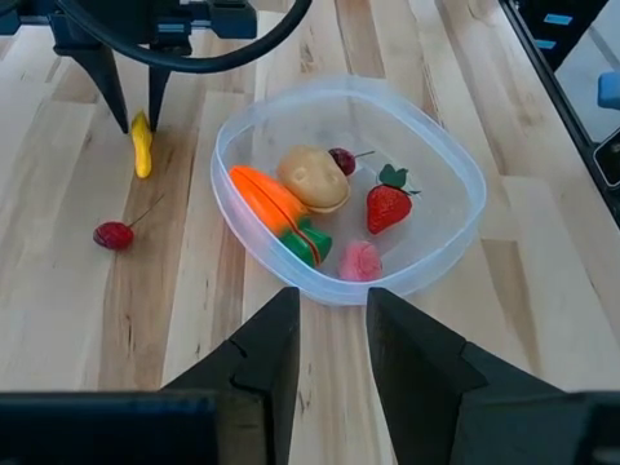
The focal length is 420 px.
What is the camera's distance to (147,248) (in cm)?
28.6

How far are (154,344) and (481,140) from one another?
333 millimetres

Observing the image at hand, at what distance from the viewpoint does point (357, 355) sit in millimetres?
264

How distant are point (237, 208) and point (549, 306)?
23.5 centimetres

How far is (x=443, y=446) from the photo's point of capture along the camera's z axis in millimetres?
64

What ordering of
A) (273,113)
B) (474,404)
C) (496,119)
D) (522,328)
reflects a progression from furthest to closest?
(496,119) > (273,113) > (522,328) > (474,404)

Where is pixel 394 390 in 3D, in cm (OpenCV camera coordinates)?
(1.7, 3.2, 8.5)

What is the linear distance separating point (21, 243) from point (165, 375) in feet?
0.449

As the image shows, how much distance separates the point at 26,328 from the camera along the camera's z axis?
0.807ft

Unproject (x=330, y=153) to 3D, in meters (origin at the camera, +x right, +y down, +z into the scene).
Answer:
(0.015, -0.060, 0.318)

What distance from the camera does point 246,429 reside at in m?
0.046

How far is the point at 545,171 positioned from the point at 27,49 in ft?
1.604

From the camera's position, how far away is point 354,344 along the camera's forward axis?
26.9cm

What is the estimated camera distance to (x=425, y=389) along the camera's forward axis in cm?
7.0

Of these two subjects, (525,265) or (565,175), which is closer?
(525,265)

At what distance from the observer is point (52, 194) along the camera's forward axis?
29.9 centimetres

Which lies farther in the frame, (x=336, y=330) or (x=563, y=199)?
(x=563, y=199)

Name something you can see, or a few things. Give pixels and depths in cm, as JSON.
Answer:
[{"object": "tub", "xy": [454, 168], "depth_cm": 34.8}, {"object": "carrot", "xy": [268, 200], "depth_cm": 27.1}, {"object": "strawberry", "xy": [388, 206], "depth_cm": 29.0}]
